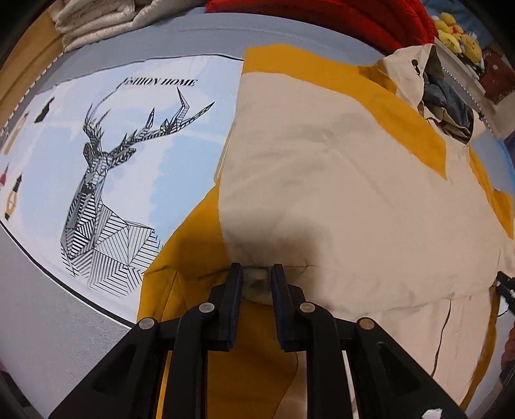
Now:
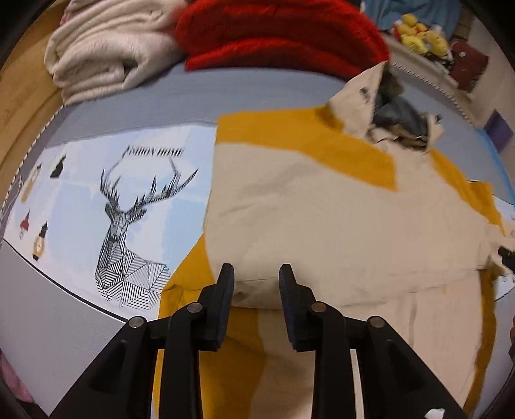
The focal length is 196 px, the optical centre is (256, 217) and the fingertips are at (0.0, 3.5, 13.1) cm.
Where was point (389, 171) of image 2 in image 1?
[440, 154]
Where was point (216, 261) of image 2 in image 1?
[231, 230]
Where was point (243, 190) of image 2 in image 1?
[279, 132]
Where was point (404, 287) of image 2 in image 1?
[441, 291]
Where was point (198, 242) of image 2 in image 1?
[207, 198]
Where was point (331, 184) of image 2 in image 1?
[388, 150]
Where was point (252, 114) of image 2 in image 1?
[292, 50]
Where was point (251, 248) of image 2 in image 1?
[285, 214]
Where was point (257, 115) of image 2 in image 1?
[299, 52]
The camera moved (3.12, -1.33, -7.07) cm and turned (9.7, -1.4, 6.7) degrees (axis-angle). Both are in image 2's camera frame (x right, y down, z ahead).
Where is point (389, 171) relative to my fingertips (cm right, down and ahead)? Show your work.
Match in image 1: (440, 154)
Lens distortion: too large to triangulate
Depth by eye ≈ 23.8 cm
Right of the camera ≈ 19.8 cm
Down from the camera ≈ -6.9 cm
From the fingertips = (right, down, depth) - fingertips = (19.8, -6.9, 23.8) - (0.0, 3.5, 13.1) = (19.8, -10.4, 10.7) cm
Would the fingertips close on that exact spot? no
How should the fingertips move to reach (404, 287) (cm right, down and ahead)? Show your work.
Match in image 1: (441, 291)
Lens distortion: too large to triangulate
Depth by eye ≈ 18.0 cm
Right of the camera ≈ 18.2 cm
Down from the camera ≈ 8.5 cm
From the fingertips = (right, down, depth) - fingertips = (18.2, 8.5, 18.0) - (0.0, 3.5, 13.1) = (18.2, 5.0, 4.9) cm
Would the fingertips close on that exact spot? no
